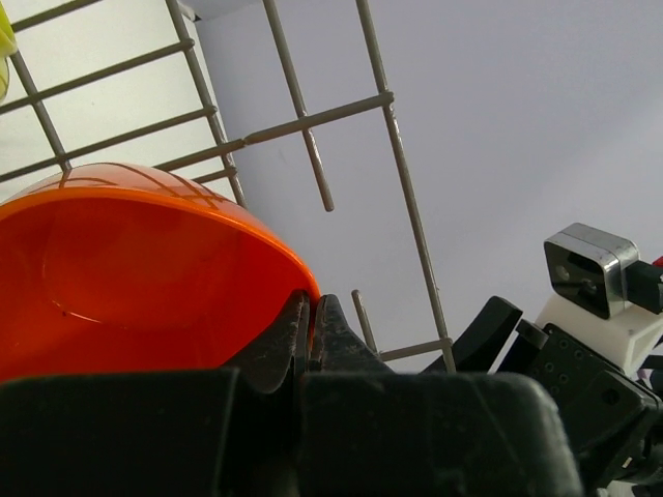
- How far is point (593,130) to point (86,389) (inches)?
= 32.2
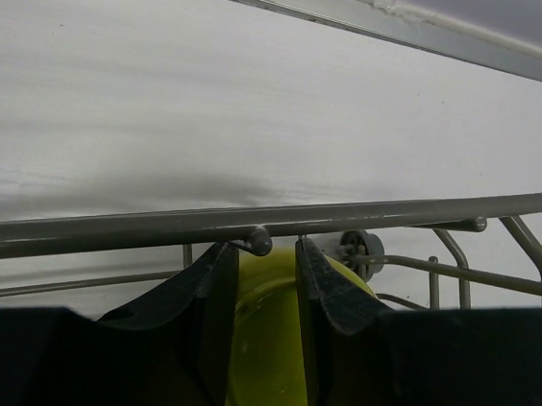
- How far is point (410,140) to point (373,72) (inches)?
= 2.2
